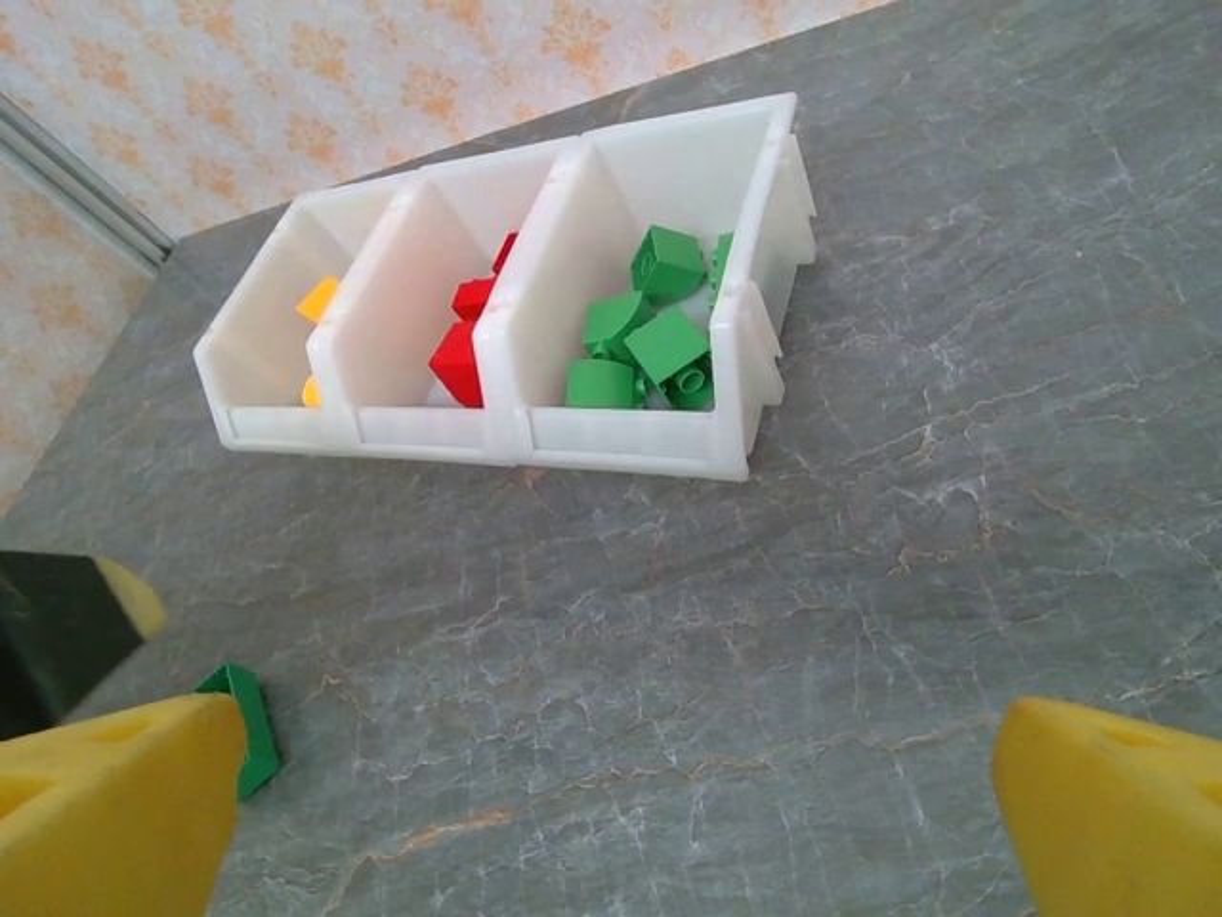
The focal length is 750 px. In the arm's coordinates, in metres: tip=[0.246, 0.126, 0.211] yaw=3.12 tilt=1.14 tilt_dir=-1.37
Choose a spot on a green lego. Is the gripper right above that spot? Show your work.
Green lego: pixel (669, 266)
Where the gripper would land: (889, 889)
Error right in the image ~ -0.048 m
Error up in the image ~ 0.289 m
Image right, in the arm's axes = (cos(yaw), sin(yaw)) = (cos(3.12), sin(3.12)) = (-1.000, 0.022)
Image up, in the arm's axes = (-sin(yaw), cos(yaw)) = (-0.022, -1.000)
Move = error right * image right + error up * image up = -0.048 * (-1.000, 0.022) + 0.289 * (-0.022, -1.000) = (0.042, -0.290) m
Goal = tip + move = (0.246, 0.126) + (0.042, -0.290) = (0.288, -0.164) m
Length of the move = sqrt(0.042**2 + (-0.290)**2) = 0.293 m
Lined up (within 0.02 m)? 0.293 >= 0.02, so no
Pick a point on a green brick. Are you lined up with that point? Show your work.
Green brick: pixel (617, 316)
Where the gripper would land: (889, 889)
Error right in the image ~ -0.075 m
Error up in the image ~ 0.254 m
Image right, in the arm's axes = (cos(yaw), sin(yaw)) = (cos(3.12), sin(3.12)) = (-1.000, 0.022)
Image up, in the arm's axes = (-sin(yaw), cos(yaw)) = (-0.022, -1.000)
Move = error right * image right + error up * image up = -0.075 * (-1.000, 0.022) + 0.254 * (-0.022, -1.000) = (0.069, -0.256) m
Goal = tip + move = (0.246, 0.126) + (0.069, -0.256) = (0.315, -0.130) m
Length of the move = sqrt(0.069**2 + (-0.256)**2) = 0.265 m
Lined up (within 0.02 m)? 0.265 >= 0.02, so no
